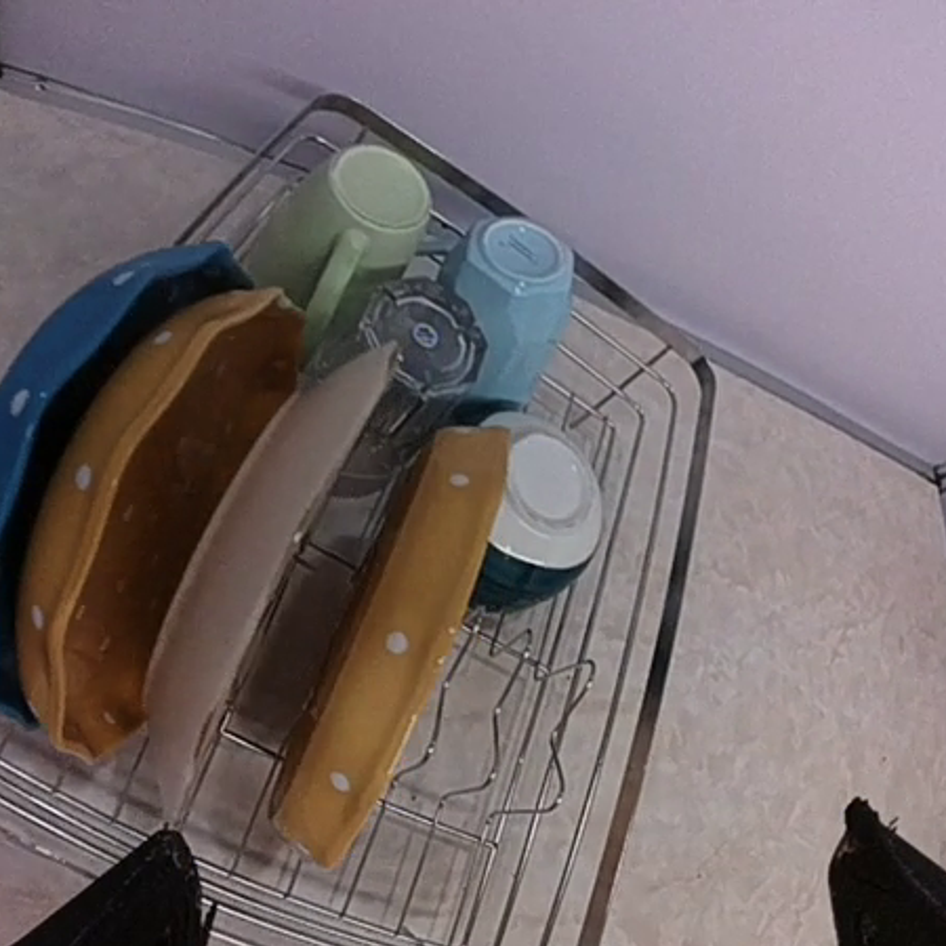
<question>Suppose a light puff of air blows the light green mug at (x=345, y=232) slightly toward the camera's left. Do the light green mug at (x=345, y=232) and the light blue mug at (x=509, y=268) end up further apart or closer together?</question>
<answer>further apart</answer>
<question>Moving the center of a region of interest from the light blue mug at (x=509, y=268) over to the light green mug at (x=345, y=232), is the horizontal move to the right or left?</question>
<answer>left</answer>
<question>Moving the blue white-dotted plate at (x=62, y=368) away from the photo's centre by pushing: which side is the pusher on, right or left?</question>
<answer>right</answer>
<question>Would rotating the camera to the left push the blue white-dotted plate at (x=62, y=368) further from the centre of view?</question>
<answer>no</answer>
